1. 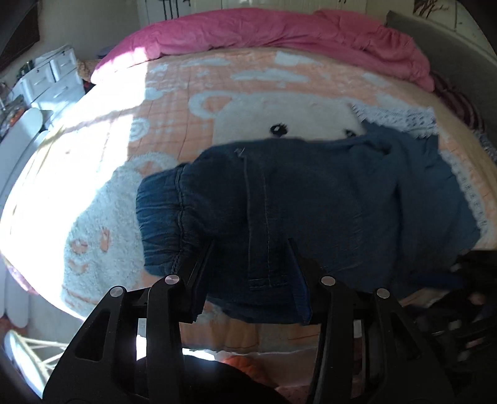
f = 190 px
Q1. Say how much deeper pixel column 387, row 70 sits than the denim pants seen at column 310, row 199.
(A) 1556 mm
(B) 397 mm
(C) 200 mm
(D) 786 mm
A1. B

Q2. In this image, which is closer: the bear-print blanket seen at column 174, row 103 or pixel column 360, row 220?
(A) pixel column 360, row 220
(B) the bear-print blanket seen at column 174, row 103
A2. A

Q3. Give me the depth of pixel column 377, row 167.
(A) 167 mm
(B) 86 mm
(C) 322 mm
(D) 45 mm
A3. A

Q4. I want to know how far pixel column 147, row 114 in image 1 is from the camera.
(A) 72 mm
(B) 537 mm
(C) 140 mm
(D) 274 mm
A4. D

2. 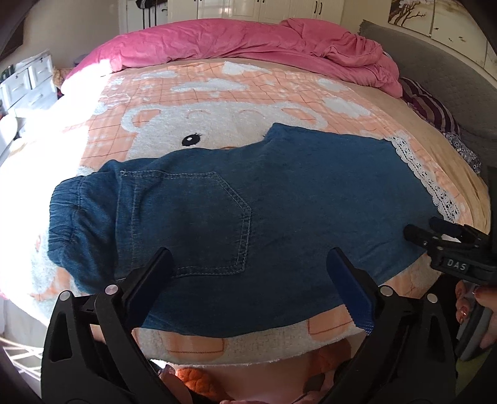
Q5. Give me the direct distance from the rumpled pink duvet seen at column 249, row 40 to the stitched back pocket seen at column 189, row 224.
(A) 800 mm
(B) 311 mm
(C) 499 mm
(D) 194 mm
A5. A

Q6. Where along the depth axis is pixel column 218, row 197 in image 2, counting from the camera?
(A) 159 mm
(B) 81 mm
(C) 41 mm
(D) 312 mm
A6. A

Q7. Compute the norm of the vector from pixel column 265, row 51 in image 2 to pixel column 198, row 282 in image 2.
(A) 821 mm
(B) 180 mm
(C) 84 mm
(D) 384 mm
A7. A

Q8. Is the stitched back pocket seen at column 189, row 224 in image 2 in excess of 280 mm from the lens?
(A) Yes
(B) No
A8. B

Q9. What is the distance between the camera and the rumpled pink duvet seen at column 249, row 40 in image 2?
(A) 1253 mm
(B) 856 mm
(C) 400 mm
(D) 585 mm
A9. D

